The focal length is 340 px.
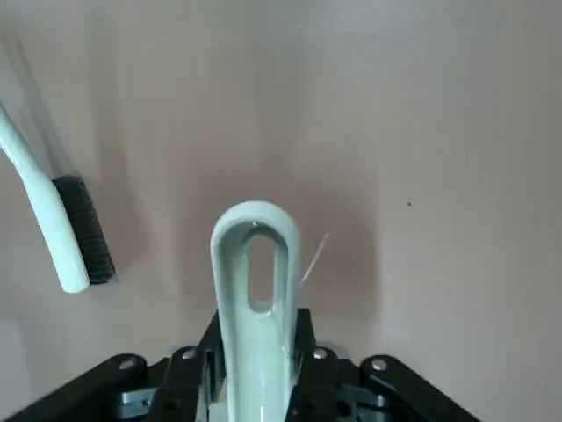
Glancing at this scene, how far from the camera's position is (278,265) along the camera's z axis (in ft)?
0.46

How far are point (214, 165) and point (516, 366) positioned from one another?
43.3cm

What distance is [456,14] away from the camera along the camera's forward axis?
1.108ft

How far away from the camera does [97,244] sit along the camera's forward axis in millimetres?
454

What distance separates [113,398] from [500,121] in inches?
15.89

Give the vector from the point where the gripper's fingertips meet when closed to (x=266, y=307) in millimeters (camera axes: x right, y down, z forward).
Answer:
(1, -9, 1)

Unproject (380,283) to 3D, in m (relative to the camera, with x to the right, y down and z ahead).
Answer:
(0.118, 0.081, 0.408)

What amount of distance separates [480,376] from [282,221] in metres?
0.42

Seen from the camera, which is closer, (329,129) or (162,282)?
(329,129)

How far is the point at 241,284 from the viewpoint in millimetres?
149

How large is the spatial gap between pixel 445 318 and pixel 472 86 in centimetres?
26.2

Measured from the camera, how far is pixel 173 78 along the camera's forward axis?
1.309 ft

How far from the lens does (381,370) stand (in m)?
0.10

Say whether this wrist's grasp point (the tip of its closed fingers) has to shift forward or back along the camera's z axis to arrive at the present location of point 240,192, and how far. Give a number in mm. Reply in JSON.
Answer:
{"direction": "forward", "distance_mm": 258}

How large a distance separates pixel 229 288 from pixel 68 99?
415 millimetres

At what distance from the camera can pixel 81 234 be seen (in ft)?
1.46

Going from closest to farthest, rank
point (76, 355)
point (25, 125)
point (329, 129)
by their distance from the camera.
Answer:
point (329, 129) < point (25, 125) < point (76, 355)

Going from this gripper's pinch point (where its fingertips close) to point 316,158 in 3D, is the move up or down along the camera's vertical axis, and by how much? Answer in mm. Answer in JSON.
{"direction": "up", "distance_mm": 116}

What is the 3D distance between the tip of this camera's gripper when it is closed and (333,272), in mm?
269

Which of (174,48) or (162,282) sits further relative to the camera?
(162,282)

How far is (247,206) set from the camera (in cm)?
12.8

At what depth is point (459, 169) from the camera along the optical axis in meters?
0.37

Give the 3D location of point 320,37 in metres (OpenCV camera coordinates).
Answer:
(0.041, -0.191, 0.363)

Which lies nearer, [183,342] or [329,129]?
[329,129]

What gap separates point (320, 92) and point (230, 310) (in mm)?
295

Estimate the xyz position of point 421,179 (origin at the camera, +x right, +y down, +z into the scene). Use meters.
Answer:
(0.154, -0.040, 0.376)

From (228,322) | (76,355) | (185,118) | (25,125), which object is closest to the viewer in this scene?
(228,322)
